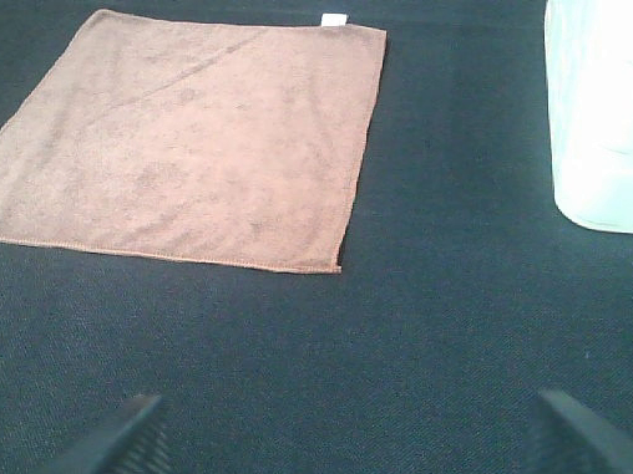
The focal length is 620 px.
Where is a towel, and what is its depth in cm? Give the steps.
Pixel: (181, 142)
Edges: (13, 116), (363, 153)
Size in the image = √((363 − 13)² + (153 − 116)²) = 352 px
Physical size ≈ 31.8 cm
Distance from the camera = focal length × physical size / size in the image = 620 × 31.8 / 352 = 56.0 cm
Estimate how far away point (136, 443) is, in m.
0.102
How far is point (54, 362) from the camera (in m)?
0.405
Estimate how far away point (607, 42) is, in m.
0.372
